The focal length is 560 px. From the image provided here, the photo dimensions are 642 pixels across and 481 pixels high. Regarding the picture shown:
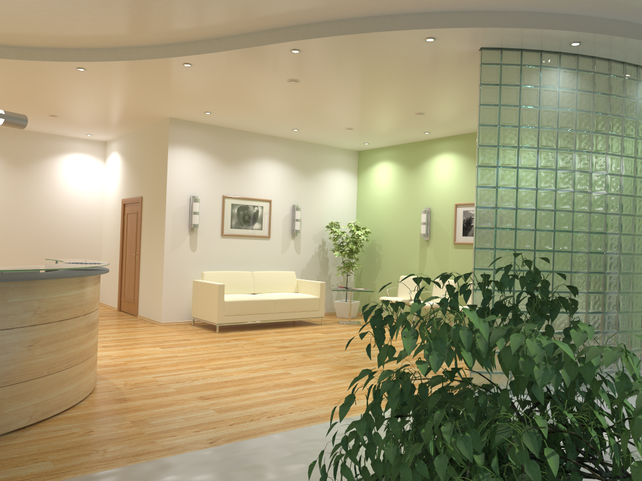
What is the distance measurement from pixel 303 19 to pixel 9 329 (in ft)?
11.9

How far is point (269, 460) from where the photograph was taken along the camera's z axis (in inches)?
139

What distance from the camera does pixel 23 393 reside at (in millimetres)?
3915

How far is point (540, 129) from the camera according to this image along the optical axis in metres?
5.41

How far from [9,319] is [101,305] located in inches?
310

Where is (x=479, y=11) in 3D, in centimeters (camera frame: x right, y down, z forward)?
(140, -203, 491)

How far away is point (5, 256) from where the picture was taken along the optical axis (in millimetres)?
10343

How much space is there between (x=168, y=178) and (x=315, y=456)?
6327 millimetres

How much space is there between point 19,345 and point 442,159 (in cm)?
756

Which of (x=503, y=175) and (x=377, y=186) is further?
(x=377, y=186)

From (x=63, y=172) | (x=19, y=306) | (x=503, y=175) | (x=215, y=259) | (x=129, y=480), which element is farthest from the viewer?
(x=63, y=172)

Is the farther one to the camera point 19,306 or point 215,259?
point 215,259

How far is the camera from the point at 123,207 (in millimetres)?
10469

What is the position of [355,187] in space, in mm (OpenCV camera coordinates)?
(717, -1091, 11449)

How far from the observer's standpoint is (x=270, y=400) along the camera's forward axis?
488 cm

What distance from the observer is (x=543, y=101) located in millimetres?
5413

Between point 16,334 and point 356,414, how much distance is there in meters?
2.61

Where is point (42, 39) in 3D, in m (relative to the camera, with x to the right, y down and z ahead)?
(-3.01, -2.18, 6.01)

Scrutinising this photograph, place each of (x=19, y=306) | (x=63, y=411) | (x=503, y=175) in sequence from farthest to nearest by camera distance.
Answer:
(x=503, y=175), (x=63, y=411), (x=19, y=306)

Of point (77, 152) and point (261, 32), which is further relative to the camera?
point (77, 152)

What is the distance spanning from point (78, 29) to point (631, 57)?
5.58m

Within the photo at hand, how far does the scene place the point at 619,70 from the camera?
5.65 metres

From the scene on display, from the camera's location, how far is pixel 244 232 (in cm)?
984
